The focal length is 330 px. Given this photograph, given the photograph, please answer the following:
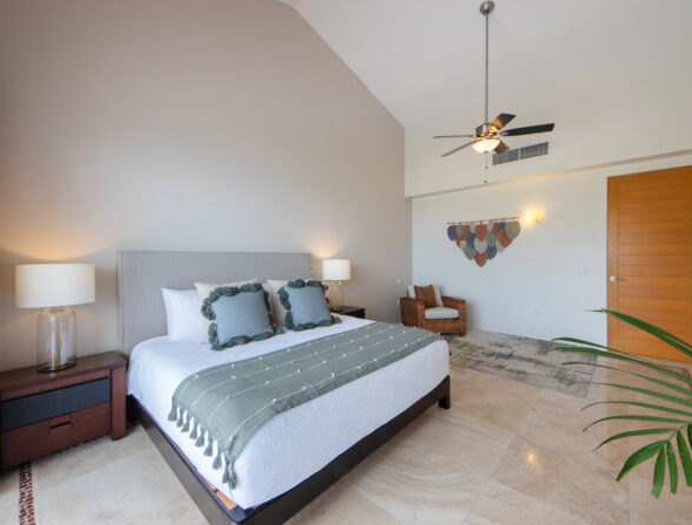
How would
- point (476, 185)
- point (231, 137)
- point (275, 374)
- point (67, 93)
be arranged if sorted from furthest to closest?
point (476, 185) → point (231, 137) → point (67, 93) → point (275, 374)

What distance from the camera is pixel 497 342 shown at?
4.71 m

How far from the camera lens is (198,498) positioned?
5.46 feet

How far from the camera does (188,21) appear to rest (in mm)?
3165

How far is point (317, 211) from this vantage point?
439 centimetres

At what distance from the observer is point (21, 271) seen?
2.12 meters

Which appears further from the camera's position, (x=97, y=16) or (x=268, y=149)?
(x=268, y=149)

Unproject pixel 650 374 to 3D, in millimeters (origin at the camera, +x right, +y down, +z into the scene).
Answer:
(3465, 1275, 3753)

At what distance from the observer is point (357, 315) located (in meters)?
4.39

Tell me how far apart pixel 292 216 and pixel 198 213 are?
1.16 m

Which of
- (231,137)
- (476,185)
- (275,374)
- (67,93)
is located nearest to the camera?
(275,374)

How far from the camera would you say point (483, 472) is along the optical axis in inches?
80.4

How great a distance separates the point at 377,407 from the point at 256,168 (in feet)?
9.34

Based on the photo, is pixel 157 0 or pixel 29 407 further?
pixel 157 0

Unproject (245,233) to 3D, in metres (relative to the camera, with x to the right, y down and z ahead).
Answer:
(-1.11, -0.32, 3.62)

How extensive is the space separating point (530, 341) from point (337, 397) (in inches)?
160

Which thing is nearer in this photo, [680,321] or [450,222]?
[680,321]

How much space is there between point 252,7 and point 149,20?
1.25 m

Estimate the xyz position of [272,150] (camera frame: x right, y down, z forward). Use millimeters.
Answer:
(-862, -1318, 3847)

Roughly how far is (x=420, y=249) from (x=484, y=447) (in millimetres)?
4162

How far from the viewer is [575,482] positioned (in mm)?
1967

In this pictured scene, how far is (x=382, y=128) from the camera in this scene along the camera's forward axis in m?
5.48

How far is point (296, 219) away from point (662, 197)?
174 inches
